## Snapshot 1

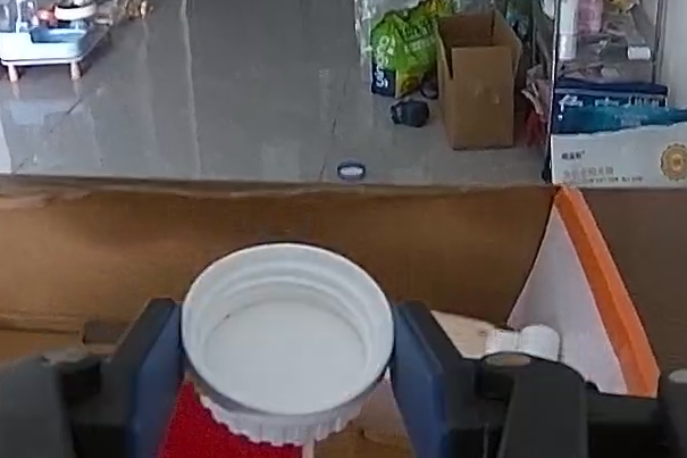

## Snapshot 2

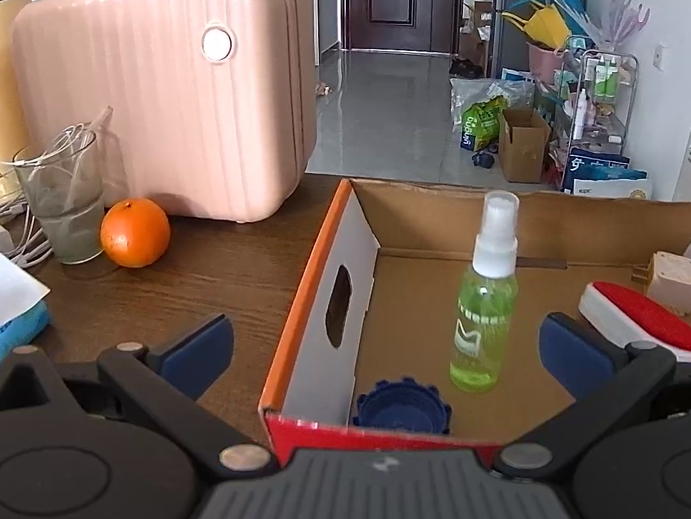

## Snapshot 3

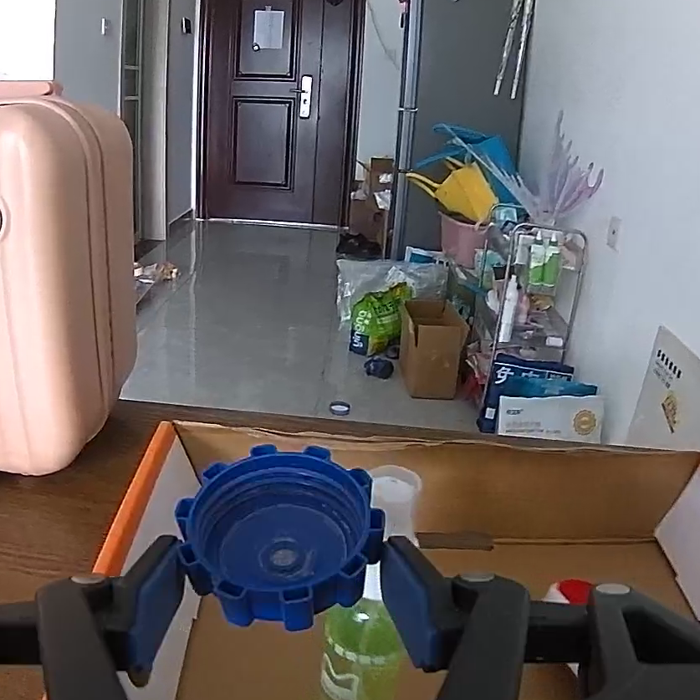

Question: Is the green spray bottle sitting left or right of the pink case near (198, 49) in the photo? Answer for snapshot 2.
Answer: right

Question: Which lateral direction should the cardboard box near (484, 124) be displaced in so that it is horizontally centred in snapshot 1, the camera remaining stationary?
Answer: left

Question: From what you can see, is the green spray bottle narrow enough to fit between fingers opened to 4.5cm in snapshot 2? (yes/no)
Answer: yes

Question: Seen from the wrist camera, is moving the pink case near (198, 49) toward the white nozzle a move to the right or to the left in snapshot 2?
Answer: right

